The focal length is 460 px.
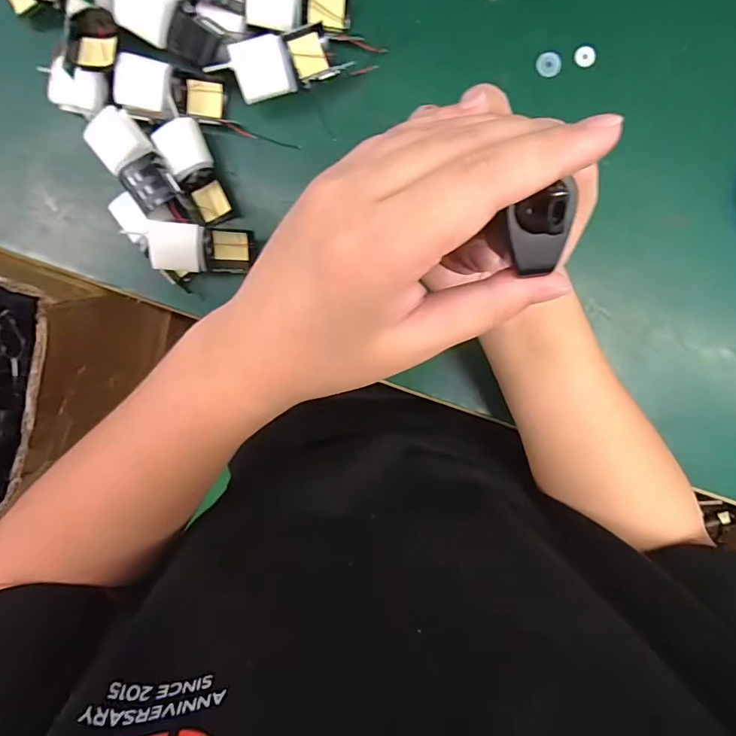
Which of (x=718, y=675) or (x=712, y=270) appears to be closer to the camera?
(x=718, y=675)

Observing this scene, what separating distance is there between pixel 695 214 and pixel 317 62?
320mm

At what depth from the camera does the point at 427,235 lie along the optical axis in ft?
0.45

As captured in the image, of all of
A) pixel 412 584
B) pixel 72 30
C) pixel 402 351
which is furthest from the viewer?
pixel 72 30

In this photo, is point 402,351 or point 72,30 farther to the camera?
point 72,30

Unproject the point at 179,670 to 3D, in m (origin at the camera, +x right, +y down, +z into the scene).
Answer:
(-0.081, 0.130, 0.204)

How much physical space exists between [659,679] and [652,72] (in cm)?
40.6

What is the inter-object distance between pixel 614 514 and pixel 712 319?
200 mm

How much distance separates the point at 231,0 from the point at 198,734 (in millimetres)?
427

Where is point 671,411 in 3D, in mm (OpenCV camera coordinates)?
(264, 37, 392)

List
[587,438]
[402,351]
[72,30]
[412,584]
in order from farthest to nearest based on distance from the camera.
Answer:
[72,30], [587,438], [412,584], [402,351]

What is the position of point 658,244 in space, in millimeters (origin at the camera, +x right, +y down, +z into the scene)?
(238, -101, 366)

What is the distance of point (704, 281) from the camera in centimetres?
36.5

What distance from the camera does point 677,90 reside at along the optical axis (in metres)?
0.35

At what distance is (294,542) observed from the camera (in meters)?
0.27

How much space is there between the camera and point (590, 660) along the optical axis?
209 mm

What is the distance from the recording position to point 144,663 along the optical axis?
208 millimetres

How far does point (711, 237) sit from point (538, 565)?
0.973ft

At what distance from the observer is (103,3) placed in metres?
0.32

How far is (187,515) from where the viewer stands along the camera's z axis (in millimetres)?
257

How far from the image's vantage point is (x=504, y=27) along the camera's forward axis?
345mm

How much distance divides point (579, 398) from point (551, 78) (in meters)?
0.26

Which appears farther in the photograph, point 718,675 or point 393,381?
point 393,381
